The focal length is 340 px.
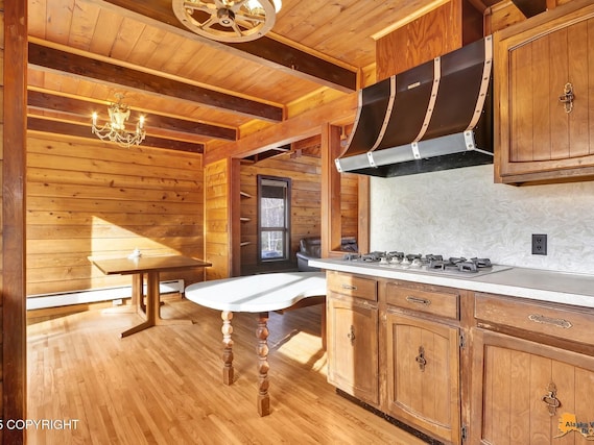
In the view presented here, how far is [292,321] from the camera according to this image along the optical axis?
4.14m

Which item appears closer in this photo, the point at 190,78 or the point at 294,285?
the point at 294,285

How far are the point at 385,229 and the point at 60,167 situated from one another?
4345mm

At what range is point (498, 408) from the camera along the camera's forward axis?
4.99 ft

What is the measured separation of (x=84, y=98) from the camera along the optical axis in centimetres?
373

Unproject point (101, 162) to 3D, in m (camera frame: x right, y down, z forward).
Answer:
(-2.78, -0.86, 4.84)

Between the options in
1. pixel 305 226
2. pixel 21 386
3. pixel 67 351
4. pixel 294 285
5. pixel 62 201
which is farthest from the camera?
pixel 305 226

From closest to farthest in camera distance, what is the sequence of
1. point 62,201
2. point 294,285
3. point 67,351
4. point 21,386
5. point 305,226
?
point 21,386, point 294,285, point 67,351, point 62,201, point 305,226

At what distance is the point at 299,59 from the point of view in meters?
2.61

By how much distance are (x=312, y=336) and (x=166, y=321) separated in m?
1.71

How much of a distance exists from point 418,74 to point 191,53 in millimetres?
1773

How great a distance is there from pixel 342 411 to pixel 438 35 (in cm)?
251

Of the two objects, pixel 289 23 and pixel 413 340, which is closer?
pixel 413 340

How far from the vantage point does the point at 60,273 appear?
4.55m

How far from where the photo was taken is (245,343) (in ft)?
11.0

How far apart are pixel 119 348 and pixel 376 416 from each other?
2461mm

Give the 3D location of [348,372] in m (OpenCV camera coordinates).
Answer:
(0.33, 0.98, 2.21)

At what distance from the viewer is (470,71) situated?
6.62 ft

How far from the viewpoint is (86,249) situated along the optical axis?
4.72 meters

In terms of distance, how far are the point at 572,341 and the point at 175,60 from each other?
3179mm

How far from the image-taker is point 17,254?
153cm

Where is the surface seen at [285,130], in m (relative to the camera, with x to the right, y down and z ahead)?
(-0.13, -1.05, 3.89)

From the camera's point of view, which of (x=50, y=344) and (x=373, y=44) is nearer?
(x=373, y=44)
